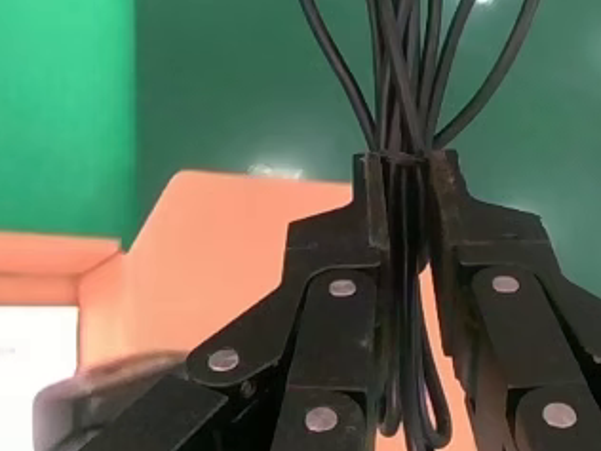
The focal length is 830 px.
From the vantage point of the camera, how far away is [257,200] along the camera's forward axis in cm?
45.1

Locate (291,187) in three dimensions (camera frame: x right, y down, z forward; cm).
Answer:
(-0.4, -2.2, 46.5)

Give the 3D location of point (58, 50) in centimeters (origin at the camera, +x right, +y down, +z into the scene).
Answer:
(-14.1, -10.3, 48.8)

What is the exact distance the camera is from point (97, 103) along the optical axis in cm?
49.4

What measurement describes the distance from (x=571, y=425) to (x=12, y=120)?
1.387ft

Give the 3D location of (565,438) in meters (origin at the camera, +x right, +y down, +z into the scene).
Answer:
(0.028, 0.022, 0.086)

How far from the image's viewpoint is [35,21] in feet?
1.586

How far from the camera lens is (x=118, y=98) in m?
0.505

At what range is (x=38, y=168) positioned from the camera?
46.2cm

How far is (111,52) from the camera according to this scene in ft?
1.672

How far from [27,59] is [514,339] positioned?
42.7 cm

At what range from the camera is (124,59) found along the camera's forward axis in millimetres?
513

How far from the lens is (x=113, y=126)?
0.497m

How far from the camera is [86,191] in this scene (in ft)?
1.557
